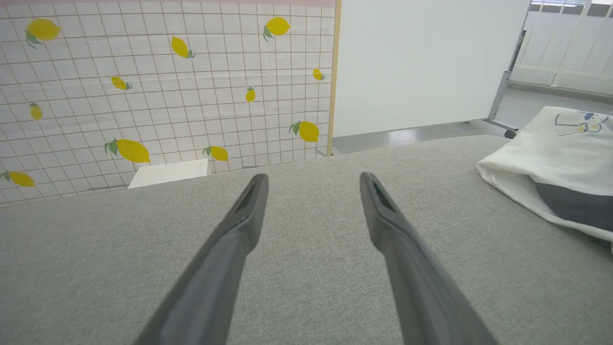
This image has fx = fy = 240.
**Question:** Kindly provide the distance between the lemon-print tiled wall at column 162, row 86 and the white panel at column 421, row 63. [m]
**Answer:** roughly 1.088 m

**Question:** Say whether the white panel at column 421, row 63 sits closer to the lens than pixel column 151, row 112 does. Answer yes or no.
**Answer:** no

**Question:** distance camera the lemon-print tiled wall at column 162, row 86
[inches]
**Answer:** roughly 27.3 in

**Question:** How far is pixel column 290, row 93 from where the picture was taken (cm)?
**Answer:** roughly 82.1 cm

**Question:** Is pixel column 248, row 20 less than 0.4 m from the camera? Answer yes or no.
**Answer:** no

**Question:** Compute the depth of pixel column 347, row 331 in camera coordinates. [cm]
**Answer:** roughly 16.8 cm

